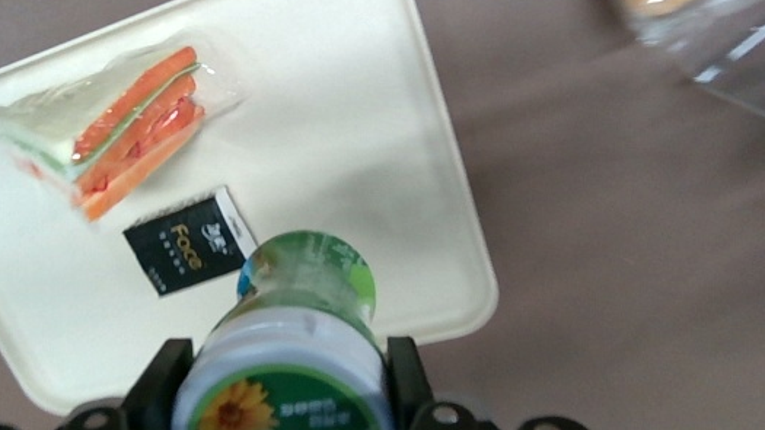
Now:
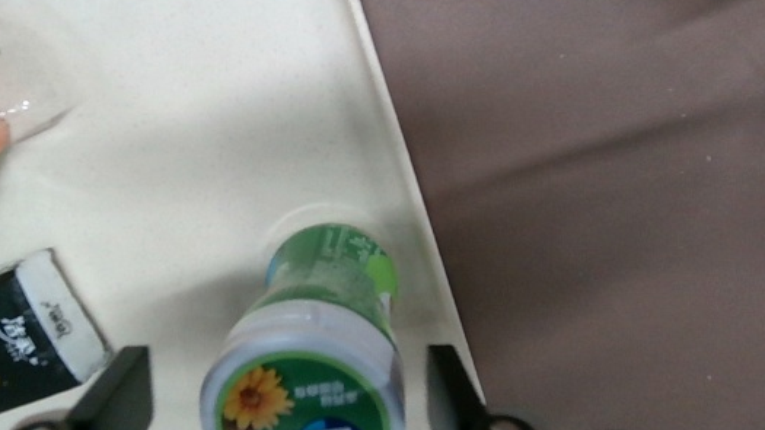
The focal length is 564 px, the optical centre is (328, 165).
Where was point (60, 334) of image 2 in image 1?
[238, 235]
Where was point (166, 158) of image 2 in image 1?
[303, 129]
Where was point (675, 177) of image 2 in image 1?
[607, 139]
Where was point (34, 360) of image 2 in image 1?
[224, 251]
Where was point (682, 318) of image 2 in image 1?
[612, 223]
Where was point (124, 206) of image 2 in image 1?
[274, 158]
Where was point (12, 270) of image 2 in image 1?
[212, 196]
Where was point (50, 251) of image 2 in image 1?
[225, 187]
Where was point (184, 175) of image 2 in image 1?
[313, 139]
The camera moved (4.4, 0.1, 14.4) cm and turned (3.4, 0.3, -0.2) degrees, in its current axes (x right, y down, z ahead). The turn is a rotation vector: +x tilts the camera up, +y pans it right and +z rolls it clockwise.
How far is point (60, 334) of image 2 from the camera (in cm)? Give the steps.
Match in image 1: (238, 235)
Lens distortion: small
Without the rotation = (238, 235) rotated by (-3.4, -0.3, 0.2) degrees = (234, 269)
Parallax in x = 234 − 60 = 174 px
Pixels from centre = 234 − 328 = -94 px
Depth = (focal length × move right − pixels from centre × move ahead) / parallax = (564 × 4.4 − (-94) × 14.4) / 174 = (2481.6 − (-1353.6)) / 174 = 3835.2 / 174 = 22.0 cm
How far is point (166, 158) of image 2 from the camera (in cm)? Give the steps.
Match in image 1: (303, 129)
Lens distortion: small
Without the rotation = (303, 129) rotated by (-3.4, -0.3, 0.2) degrees = (300, 162)
Parallax in x = 300 − 166 = 134 px
Pixels from centre = 300 − 328 = -28 px
Depth = (focal length × move right − pixels from centre × move ahead) / parallax = (564 × 4.4 − (-28) × 14.4) / 134 = (2481.6 − (-403.2)) / 134 = 2884.8 / 134 = 21.5 cm
